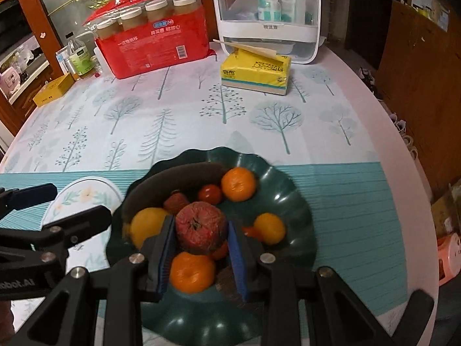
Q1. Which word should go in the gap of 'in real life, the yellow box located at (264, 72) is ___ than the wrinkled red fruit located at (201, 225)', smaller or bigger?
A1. bigger

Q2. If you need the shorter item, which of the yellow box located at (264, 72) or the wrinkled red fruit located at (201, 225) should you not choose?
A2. the yellow box

